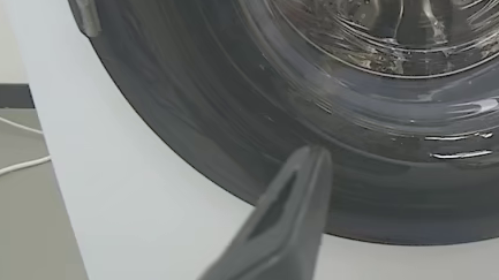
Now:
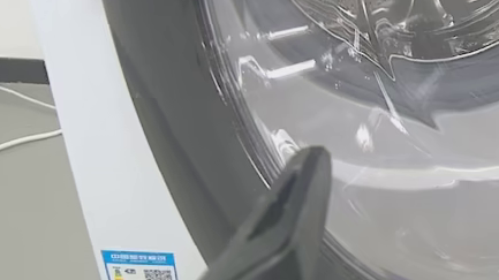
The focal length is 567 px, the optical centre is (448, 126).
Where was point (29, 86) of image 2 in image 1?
[15, 112]
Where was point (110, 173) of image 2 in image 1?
[105, 208]
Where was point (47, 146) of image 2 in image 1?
[36, 174]
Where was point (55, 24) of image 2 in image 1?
[43, 61]
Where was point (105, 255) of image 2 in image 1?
out of view
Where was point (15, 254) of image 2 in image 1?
out of view
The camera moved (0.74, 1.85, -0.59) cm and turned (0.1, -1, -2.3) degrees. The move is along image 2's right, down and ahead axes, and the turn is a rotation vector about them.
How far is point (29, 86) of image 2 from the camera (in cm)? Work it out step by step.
Same point in image 1: (15, 112)
Lens distortion: too large to triangulate
Estimated depth ≈ 103.4 cm
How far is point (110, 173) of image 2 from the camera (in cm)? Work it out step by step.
Same point in image 1: (105, 208)
Lens distortion: small
Corrected for the turn = (105, 208) rotated by (-0.1, 1, 2.3) degrees = (115, 195)
Parallax in y = 195 - 173 = 22 px
Pixels from centre = 195 - 126 = 69 px
Depth = (focal length × move down - pixels from centre × move ahead) / parallax = (567 × 1.85 - 69 × (-0.59)) / 22 = (1048.95 - (-40.71)) / 22 = 1089.66 / 22 = 49.5 cm
